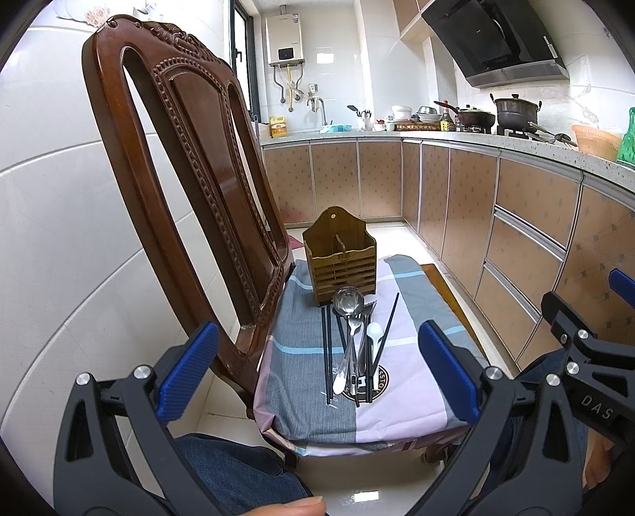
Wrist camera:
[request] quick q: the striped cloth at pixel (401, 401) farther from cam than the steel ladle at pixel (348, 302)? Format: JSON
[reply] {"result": false}
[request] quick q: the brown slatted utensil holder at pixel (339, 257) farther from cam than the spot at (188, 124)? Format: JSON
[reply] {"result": true}
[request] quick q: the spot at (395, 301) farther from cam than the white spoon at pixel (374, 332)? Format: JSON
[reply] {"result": true}
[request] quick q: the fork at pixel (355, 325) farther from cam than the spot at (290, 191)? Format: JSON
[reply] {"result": false}
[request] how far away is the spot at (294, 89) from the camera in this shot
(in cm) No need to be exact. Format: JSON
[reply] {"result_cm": 215}
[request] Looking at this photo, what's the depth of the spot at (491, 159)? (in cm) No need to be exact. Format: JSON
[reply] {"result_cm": 78}
